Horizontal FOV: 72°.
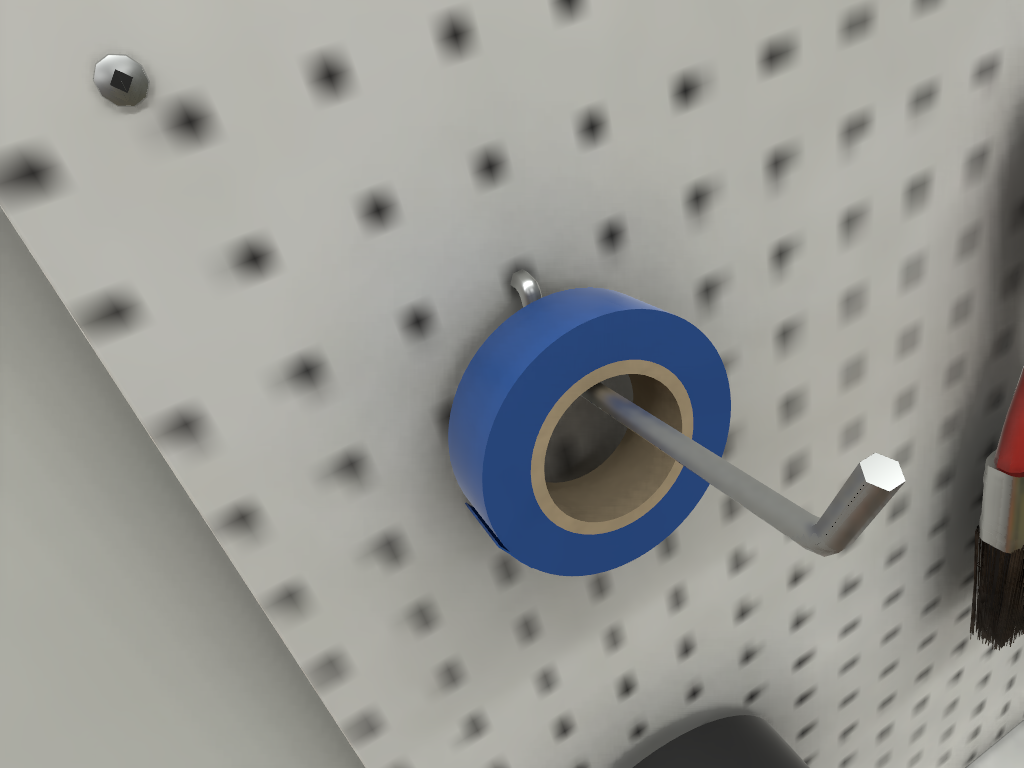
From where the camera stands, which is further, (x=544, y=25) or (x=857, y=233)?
(x=857, y=233)

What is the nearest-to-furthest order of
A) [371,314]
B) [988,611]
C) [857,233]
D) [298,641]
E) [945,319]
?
[371,314], [298,641], [857,233], [945,319], [988,611]

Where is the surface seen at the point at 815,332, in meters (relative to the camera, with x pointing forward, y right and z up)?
(0.208, 0.090, 0.015)

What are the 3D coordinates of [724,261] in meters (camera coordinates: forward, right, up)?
(0.181, 0.055, 0.032)

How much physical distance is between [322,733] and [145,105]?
18.3 cm

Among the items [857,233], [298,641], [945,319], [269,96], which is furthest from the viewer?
[945,319]

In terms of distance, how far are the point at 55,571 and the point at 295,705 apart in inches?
3.16

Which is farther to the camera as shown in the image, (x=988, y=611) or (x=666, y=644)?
(x=988, y=611)

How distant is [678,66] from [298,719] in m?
0.20

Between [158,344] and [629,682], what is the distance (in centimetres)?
18.4

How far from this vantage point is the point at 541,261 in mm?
157

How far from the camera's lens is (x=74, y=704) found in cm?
17.5

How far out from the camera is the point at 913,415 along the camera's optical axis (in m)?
0.25

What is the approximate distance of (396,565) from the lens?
6.77 inches

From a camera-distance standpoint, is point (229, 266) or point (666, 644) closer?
point (229, 266)

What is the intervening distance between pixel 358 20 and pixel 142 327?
66 millimetres

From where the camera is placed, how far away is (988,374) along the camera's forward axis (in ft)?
0.85

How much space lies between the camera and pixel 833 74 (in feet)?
0.57

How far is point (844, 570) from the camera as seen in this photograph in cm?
26.9

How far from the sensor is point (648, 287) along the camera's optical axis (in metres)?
0.17

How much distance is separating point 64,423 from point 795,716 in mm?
294

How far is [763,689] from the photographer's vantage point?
277 mm

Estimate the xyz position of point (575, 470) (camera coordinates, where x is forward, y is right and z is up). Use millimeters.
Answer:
(186, 17, -23)
